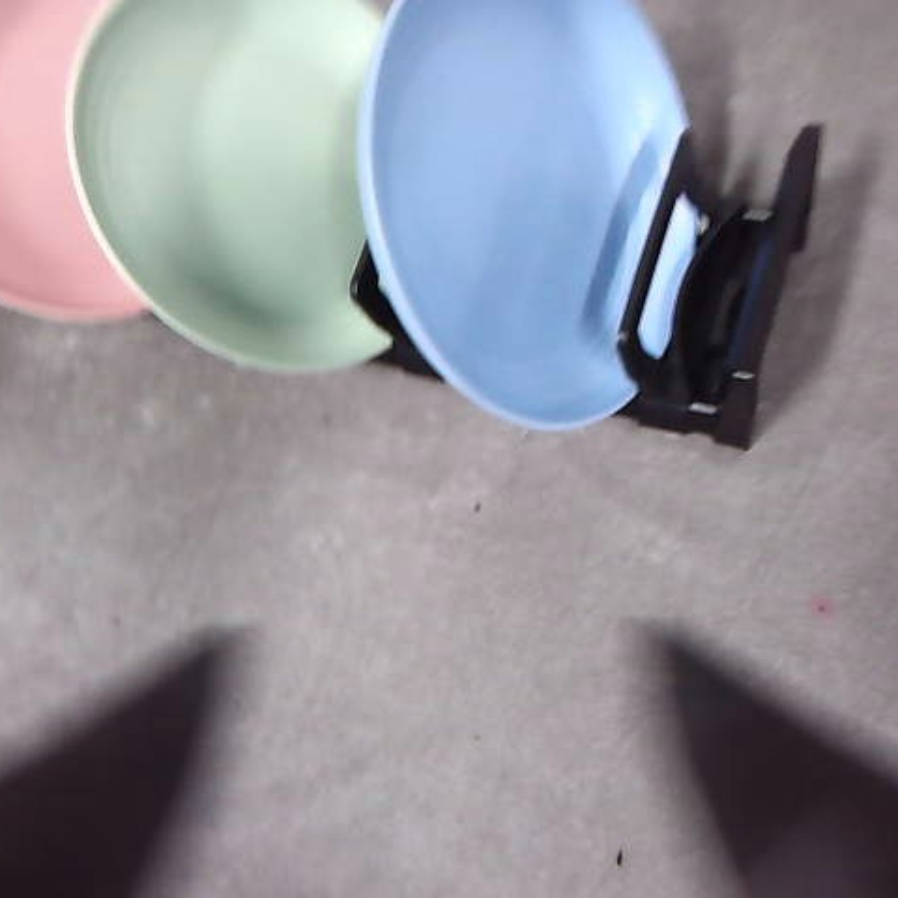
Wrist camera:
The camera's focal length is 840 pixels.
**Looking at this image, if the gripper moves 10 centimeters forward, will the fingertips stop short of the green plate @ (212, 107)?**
Yes.

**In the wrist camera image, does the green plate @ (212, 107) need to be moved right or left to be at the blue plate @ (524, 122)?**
Right.

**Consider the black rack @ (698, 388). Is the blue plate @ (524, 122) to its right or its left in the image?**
Left.

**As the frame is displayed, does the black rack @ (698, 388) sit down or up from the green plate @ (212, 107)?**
Down.

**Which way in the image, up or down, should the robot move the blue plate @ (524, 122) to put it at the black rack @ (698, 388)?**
Down.

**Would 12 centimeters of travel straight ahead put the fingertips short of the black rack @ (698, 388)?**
Yes.

